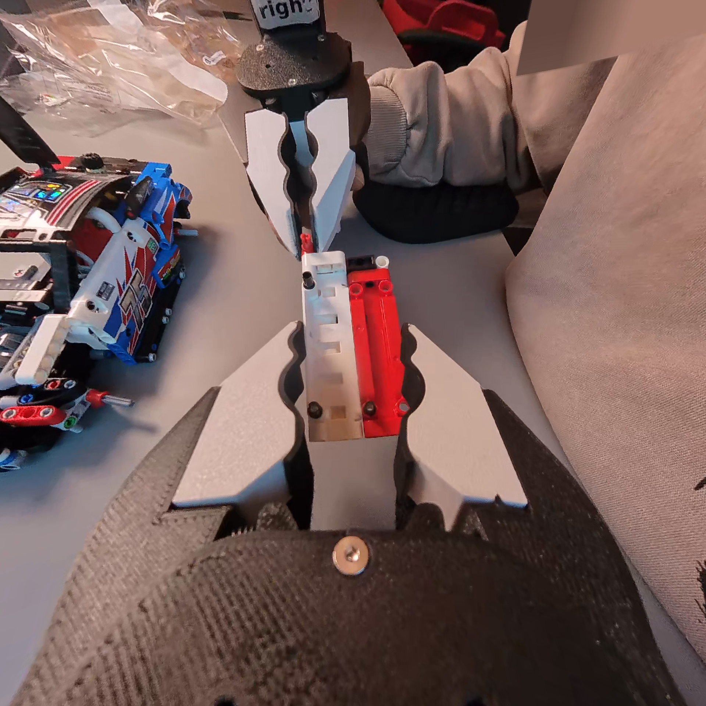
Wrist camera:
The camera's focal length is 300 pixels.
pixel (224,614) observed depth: 0.043 m
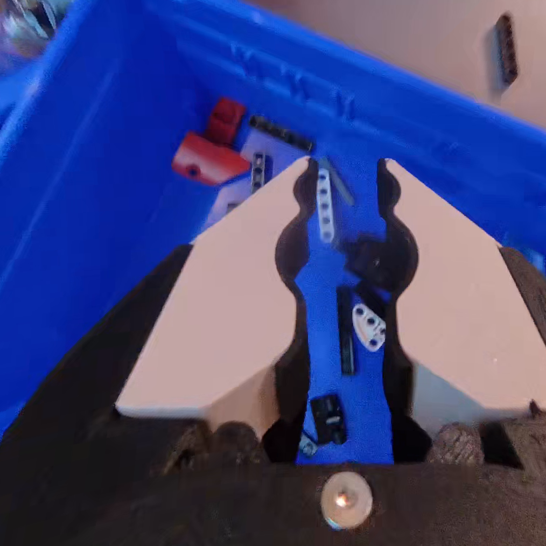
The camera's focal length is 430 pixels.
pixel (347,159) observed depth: 0.238 m
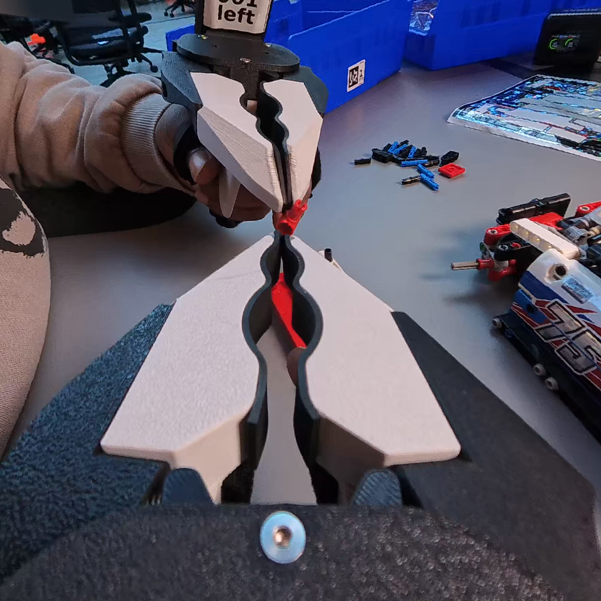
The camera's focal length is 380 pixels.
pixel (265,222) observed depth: 0.317 m
